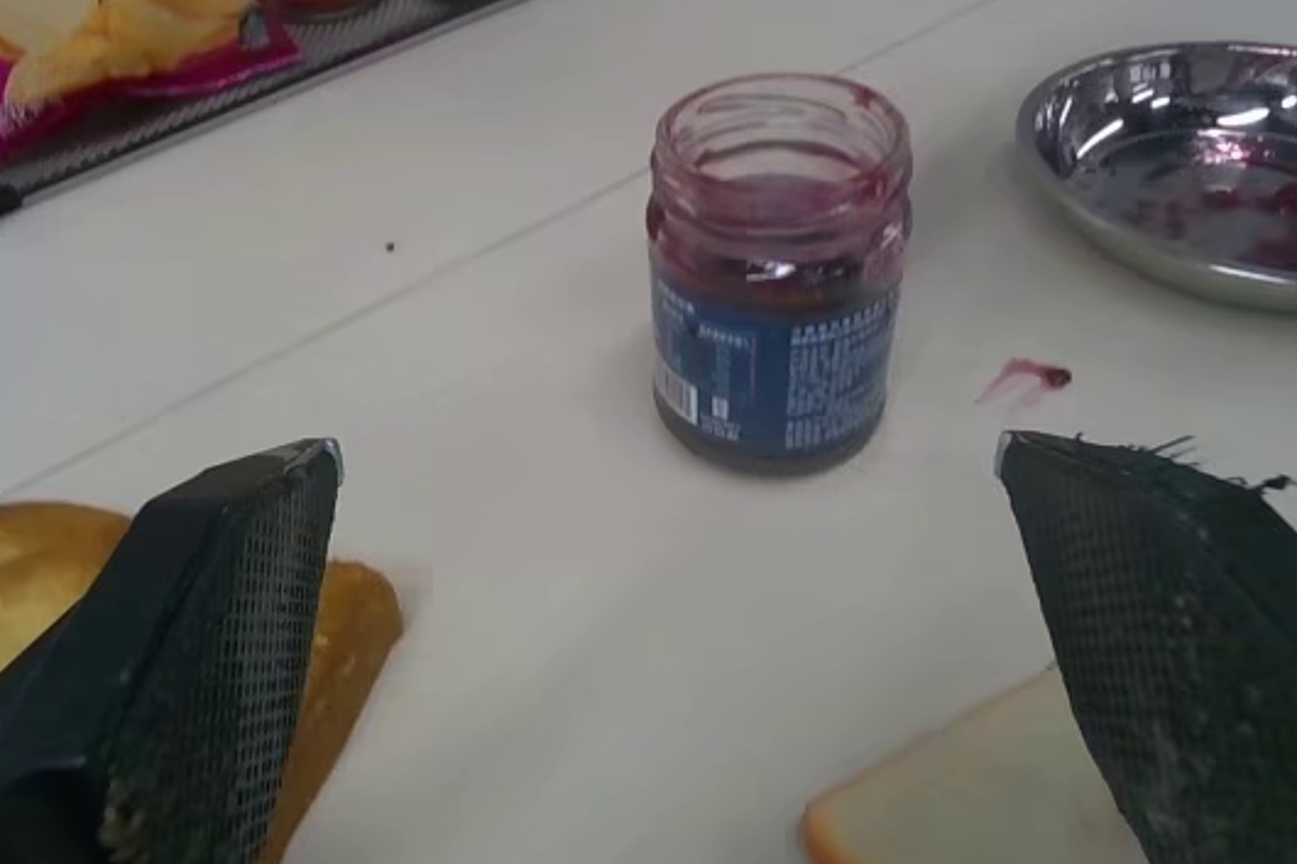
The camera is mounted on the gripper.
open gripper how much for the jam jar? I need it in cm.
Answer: about 5.3cm
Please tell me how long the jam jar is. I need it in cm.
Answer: about 9.0cm
